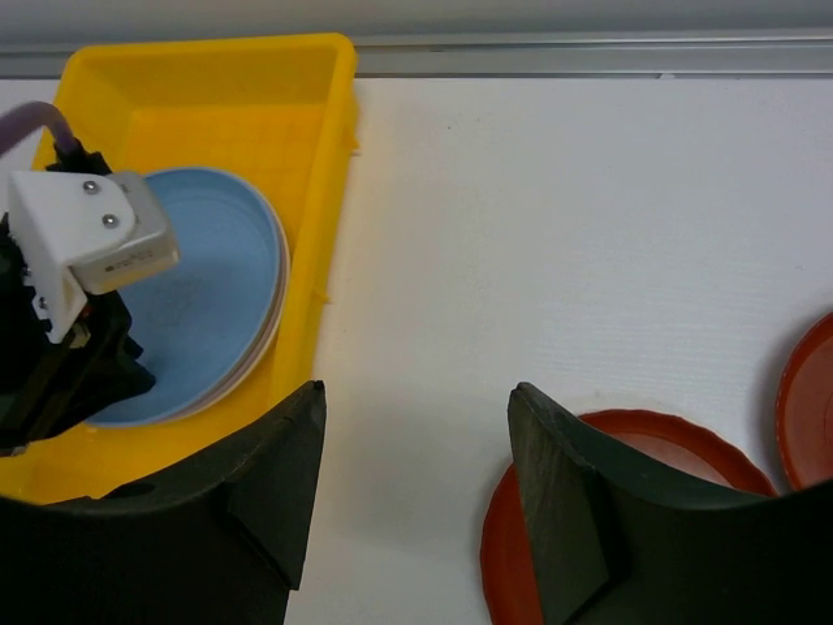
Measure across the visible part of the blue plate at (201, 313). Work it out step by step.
Actual size: about 18.0 cm
Edges: (167, 418), (226, 174)
Apparent size = sqrt((226 - 167)^2 + (418 - 174)^2) = 251 px
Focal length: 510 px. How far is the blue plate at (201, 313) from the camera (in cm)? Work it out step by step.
Distance from the camera = focal length * actual size / apparent size = 510 * 18.0 / 251 = 36.6 cm
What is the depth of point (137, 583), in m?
0.055
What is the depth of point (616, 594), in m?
0.070
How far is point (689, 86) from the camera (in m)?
0.370
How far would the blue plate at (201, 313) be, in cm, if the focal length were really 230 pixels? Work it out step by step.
Distance from the camera = focal length * actual size / apparent size = 230 * 18.0 / 251 = 16.5 cm
